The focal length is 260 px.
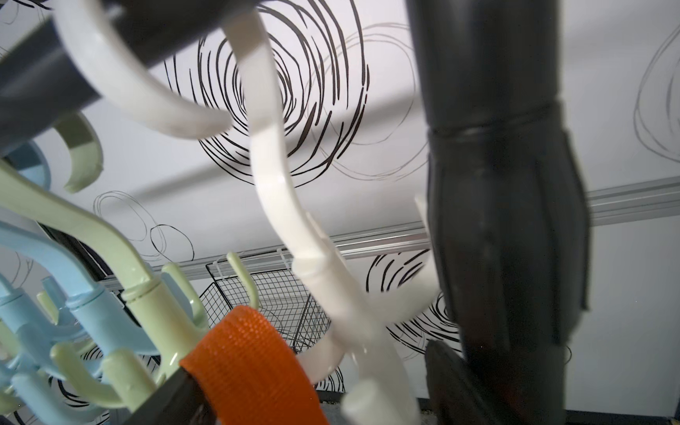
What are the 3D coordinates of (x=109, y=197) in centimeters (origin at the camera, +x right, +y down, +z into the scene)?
(-52.5, -3.2, 56.6)

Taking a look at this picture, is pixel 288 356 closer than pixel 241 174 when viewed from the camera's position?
Yes

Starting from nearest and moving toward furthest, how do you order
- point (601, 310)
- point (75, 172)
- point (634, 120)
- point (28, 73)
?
1. point (28, 73)
2. point (75, 172)
3. point (634, 120)
4. point (601, 310)

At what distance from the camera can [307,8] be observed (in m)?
0.32

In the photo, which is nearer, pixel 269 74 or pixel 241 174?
pixel 269 74

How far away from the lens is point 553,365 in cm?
6.6

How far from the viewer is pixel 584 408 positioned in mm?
531

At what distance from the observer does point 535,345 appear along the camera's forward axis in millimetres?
62

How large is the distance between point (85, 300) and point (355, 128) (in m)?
0.33

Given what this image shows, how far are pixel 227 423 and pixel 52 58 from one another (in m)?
0.10

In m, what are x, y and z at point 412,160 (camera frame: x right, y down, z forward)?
(0.104, -0.071, 0.384)

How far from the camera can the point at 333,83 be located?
0.35 metres

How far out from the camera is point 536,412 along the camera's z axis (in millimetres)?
72

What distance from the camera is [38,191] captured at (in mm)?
91

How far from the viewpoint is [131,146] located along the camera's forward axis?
0.48 m

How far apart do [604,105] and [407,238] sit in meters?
0.27

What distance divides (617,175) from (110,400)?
0.51 meters

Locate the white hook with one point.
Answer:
(284, 198)
